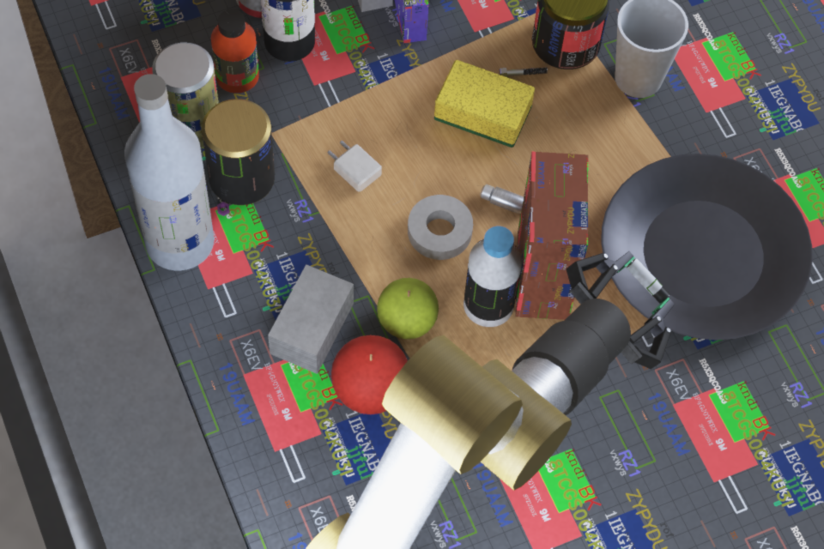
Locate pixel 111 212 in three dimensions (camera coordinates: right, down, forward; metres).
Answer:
(-0.481, -0.100, 2.708)

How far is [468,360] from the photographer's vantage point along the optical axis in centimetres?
139.1

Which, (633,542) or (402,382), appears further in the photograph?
(633,542)

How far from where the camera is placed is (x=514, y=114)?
1906mm

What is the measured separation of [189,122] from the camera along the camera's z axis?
1864 mm

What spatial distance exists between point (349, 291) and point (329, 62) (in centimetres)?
32.8

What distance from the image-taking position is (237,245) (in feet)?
6.113

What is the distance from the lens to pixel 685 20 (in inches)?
74.30

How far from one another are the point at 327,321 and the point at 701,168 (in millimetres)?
467

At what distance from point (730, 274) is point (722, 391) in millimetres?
139

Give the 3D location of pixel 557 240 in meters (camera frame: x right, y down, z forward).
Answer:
(0.145, -0.034, 1.682)

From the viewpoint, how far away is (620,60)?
1924 millimetres

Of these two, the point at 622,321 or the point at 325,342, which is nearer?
the point at 622,321

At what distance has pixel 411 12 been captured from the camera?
1942 millimetres

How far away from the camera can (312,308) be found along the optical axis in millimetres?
1779

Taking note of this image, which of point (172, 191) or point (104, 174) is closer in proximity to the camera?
point (172, 191)

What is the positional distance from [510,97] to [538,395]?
1.758ft

